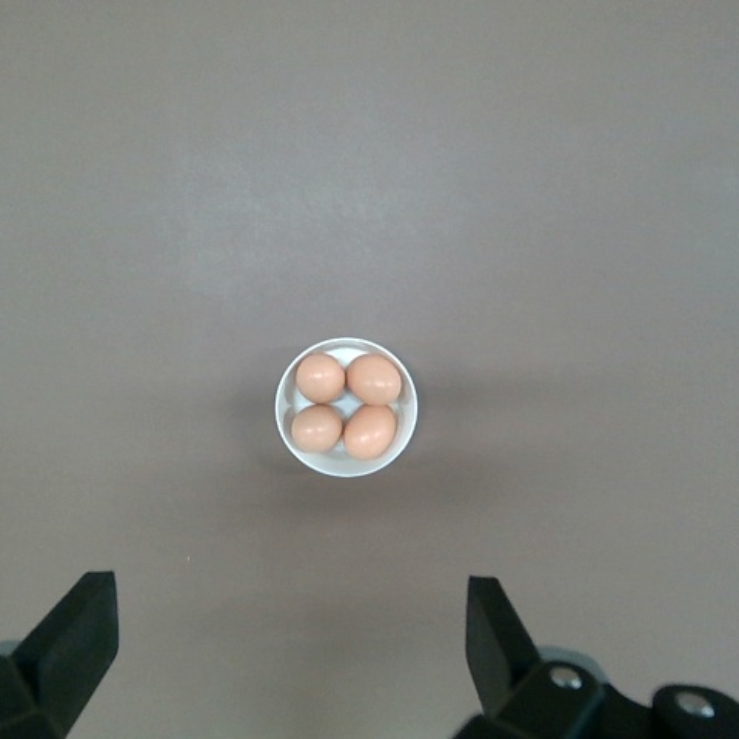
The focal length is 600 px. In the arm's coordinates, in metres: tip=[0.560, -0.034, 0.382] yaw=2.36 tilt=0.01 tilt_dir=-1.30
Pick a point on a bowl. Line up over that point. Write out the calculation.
Bowl: pixel (334, 462)
Going straight down, the gripper lands at: (324, 399)
Error right in the picture ~ 0.008 m
Error up in the picture ~ -0.057 m
Picture right, in the arm's axes = (cos(yaw), sin(yaw)) = (cos(2.36), sin(2.36)) = (-0.710, 0.704)
Picture up, in the arm's axes = (-sin(yaw), cos(yaw)) = (-0.704, -0.710)
Move = error right * picture right + error up * picture up = 0.008 * (-0.710, 0.704) + (-0.057) * (-0.704, -0.710) = (0.034, 0.046) m
New position = tip + move = (0.560, -0.034) + (0.034, 0.046) = (0.594, 0.012) m
Distance to move = sqrt(0.034**2 + 0.046**2) = 0.057 m
Lined up before moving (within 0.02 m)? 0.057 >= 0.02, so no
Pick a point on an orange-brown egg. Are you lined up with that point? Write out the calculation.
Orange-brown egg: pixel (321, 377)
Going straight down, the gripper lands at: (324, 399)
Error right in the picture ~ -0.003 m
Error up in the picture ~ 0.019 m
Picture right, in the arm's axes = (cos(yaw), sin(yaw)) = (cos(2.36), sin(2.36)) = (-0.710, 0.704)
Picture up, in the arm's axes = (-sin(yaw), cos(yaw)) = (-0.704, -0.710)
Move = error right * picture right + error up * picture up = -0.003 * (-0.710, 0.704) + 0.019 * (-0.704, -0.710) = (-0.011, -0.016) m
New position = tip + move = (0.560, -0.034) + (-0.011, -0.016) = (0.549, -0.050) m
Distance to move = sqrt((-0.011)**2 + (-0.016)**2) = 0.019 m
Lined up (within 0.02 m)? 0.019 < 0.02, so yes
